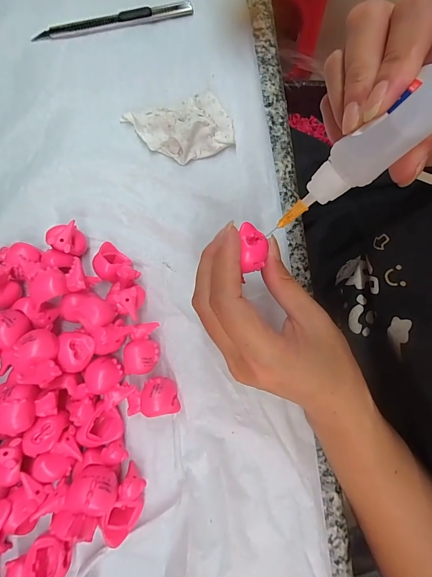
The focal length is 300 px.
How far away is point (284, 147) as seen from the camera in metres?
0.251

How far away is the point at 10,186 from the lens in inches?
9.13

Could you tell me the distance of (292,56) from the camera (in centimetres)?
75.7

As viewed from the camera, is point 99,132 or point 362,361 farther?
point 362,361

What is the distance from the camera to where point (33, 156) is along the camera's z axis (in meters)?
0.230

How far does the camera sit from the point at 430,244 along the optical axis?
0.643 ft

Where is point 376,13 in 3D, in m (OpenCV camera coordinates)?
(0.063, -0.109, 0.101)

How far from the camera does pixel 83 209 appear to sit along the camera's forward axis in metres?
0.231

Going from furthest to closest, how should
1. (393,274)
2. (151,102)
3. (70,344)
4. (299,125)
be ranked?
(299,125), (151,102), (393,274), (70,344)

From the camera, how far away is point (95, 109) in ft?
0.781

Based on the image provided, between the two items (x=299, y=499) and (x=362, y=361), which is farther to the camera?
(x=362, y=361)

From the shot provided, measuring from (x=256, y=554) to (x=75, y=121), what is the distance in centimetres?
32.9

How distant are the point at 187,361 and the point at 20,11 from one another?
319 mm

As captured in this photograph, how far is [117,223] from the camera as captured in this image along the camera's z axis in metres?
0.232

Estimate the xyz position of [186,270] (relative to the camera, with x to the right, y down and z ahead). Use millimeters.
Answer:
(-21, -16, 231)

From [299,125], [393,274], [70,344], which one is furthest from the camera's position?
[299,125]

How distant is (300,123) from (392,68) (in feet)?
3.356

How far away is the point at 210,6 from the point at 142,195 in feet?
0.652

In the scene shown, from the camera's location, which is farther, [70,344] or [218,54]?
[218,54]

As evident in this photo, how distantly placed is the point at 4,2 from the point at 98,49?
85 millimetres

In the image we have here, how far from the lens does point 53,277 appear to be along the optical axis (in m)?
0.197

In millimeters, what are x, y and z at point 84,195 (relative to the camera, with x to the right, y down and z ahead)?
(-99, -73, 230)

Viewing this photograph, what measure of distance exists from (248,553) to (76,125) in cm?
32.2
